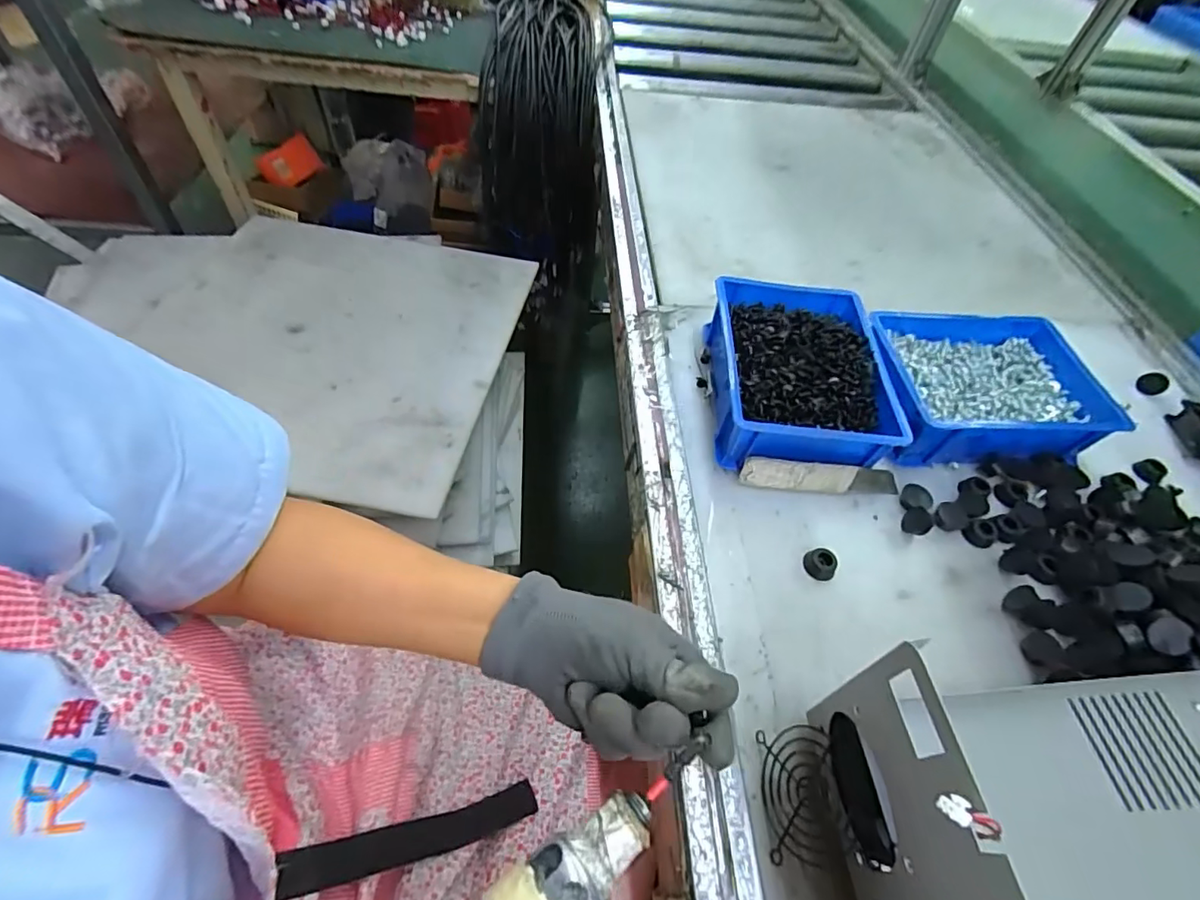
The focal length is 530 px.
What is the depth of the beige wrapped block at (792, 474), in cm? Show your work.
Edge pixels: (738, 471), (853, 481)
Real size ≈ 9.8 cm
Apparent size = √((853 − 738)² + (481 − 471)²) = 115 px
Depth = focal length × real size ÷ apparent size = 530 × 9.8 ÷ 115 = 45.2 cm
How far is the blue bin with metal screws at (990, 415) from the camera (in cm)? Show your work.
Edge pixels: (871, 315), (1133, 428)
Real size ≈ 27.1 cm
Apparent size = √((1133 − 871)² + (428 − 315)²) = 285 px
Depth = focal length × real size ÷ apparent size = 530 × 27.1 ÷ 285 = 50.4 cm
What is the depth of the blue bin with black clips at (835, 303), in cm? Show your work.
Edge pixels: (714, 433), (912, 433)
Real size ≈ 18.3 cm
Apparent size = 912 − 714 = 198 px
Depth = focal length × real size ÷ apparent size = 530 × 18.3 ÷ 198 = 49.0 cm
